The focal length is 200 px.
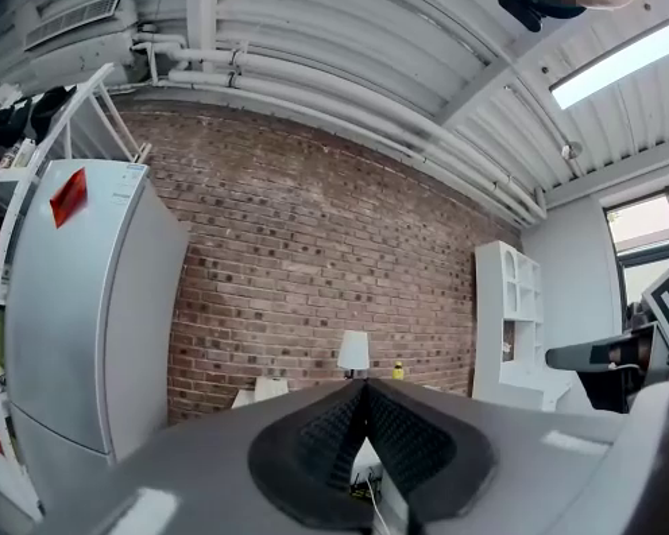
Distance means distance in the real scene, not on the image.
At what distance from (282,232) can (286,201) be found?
20.8 cm

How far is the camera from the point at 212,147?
117.1cm

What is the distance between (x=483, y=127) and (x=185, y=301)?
105.15 inches

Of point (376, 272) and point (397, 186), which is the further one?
point (397, 186)

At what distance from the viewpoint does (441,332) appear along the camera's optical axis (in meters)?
1.391

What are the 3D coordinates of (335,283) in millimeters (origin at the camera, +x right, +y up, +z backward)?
(3, -97, -1221)

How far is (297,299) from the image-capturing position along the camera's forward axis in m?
1.134

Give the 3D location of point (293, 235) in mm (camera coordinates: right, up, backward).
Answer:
(-245, 192, -1209)

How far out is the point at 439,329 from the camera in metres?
1.387

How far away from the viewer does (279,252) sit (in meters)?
1.162

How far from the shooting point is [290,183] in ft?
4.191

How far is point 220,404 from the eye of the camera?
2.911 ft

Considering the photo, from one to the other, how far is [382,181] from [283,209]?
814 mm

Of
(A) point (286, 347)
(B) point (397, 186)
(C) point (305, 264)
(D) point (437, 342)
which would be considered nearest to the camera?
(A) point (286, 347)

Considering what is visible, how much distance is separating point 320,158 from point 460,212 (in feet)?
4.753

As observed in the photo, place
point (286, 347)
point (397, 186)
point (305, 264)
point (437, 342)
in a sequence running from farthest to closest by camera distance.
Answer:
1. point (397, 186)
2. point (437, 342)
3. point (305, 264)
4. point (286, 347)

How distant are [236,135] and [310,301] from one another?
1228 millimetres

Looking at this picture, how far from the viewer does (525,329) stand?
1.503m

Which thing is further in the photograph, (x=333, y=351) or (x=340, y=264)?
(x=340, y=264)

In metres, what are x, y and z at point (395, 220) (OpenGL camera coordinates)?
(0.458, 0.365, -1.479)

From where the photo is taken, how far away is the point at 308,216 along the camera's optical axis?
49.80 inches

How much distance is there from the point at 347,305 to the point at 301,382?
0.517 metres

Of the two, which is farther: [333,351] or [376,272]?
[376,272]
